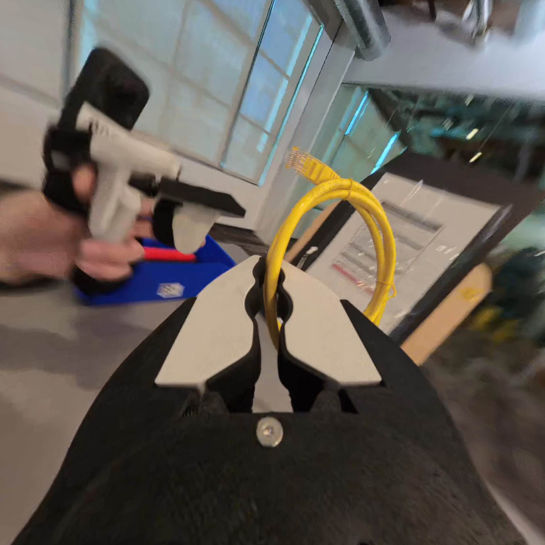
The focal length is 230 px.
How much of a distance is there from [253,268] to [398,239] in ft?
1.35

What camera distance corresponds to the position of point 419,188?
1.438 feet

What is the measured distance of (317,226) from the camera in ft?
1.79

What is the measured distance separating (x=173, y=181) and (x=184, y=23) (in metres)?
3.05

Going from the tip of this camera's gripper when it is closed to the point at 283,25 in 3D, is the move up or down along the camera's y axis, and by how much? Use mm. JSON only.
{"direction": "up", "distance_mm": 2804}

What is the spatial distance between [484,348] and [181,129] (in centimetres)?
529.3

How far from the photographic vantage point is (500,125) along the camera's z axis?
3.07 meters

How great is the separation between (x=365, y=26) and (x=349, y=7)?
0.28 meters

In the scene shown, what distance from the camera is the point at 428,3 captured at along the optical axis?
7.110 feet

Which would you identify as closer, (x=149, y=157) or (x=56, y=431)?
(x=149, y=157)

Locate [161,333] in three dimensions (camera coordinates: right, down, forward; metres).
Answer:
(-0.039, 0.021, 0.079)

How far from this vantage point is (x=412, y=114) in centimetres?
359.6

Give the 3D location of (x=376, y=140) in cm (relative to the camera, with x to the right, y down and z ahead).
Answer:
(211.9, -268.7, 467.0)

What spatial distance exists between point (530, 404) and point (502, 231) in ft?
11.74

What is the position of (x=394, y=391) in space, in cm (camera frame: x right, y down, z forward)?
(3.3, 3.2, 6.2)

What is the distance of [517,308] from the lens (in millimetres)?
4201

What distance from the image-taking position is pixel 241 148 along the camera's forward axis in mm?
3113

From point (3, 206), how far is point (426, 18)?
3815mm

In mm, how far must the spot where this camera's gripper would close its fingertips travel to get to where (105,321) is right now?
385

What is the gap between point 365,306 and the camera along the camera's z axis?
0.43m

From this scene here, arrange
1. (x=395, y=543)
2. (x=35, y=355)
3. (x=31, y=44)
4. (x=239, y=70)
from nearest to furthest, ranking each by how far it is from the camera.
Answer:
1. (x=395, y=543)
2. (x=35, y=355)
3. (x=31, y=44)
4. (x=239, y=70)

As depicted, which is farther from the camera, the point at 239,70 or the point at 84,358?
the point at 239,70

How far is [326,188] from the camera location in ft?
0.41

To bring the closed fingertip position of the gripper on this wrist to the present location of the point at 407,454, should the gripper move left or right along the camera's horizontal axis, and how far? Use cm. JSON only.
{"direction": "right", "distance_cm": 2.9}

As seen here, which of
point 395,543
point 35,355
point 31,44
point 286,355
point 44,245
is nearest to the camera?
point 395,543

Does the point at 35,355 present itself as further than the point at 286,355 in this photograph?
Yes

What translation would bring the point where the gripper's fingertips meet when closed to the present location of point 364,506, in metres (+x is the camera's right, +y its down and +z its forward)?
(0.017, 0.048, -0.105)
